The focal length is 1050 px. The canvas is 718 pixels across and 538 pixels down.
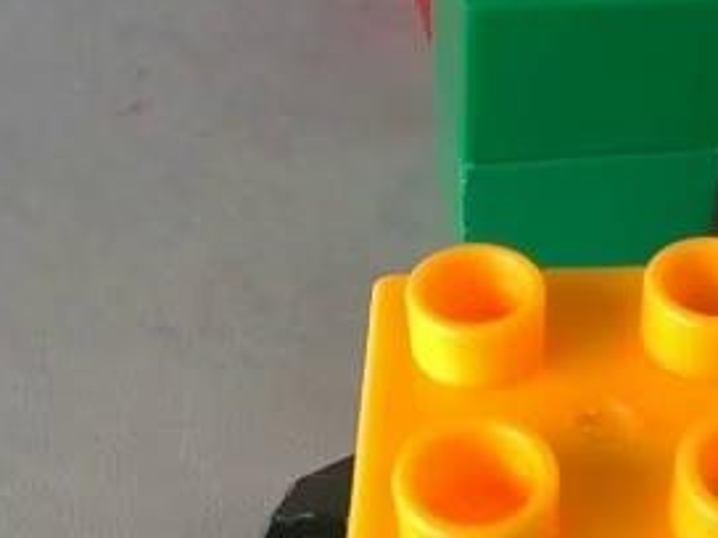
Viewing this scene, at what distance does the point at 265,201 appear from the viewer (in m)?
0.154

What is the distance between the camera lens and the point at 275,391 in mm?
123

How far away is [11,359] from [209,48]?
0.079 m

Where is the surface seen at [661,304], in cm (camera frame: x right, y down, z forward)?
(2.1, 0.2, 7.2)

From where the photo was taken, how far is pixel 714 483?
0.063m

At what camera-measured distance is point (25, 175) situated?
0.164 metres

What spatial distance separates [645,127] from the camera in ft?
0.396

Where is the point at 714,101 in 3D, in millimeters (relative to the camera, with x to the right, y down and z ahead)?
(40, -19, 118)

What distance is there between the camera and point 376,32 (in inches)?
7.58

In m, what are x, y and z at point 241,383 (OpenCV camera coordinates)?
(-0.014, 0.014, 0.125)

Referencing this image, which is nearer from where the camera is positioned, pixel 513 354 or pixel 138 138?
pixel 513 354

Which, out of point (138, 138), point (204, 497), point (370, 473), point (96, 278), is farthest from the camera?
point (138, 138)

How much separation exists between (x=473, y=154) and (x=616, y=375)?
0.180 ft

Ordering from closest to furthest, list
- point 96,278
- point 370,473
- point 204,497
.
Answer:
point 370,473, point 204,497, point 96,278

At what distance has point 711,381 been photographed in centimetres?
7.2

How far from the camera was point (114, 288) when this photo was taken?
0.141 m

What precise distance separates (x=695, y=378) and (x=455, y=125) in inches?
2.46

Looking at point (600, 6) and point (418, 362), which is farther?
point (600, 6)

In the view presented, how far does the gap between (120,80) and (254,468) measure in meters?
0.093

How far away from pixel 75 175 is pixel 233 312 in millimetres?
43

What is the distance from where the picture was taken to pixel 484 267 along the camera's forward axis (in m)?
0.076

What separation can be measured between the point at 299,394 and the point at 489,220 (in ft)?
0.103

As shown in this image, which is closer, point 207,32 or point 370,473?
point 370,473
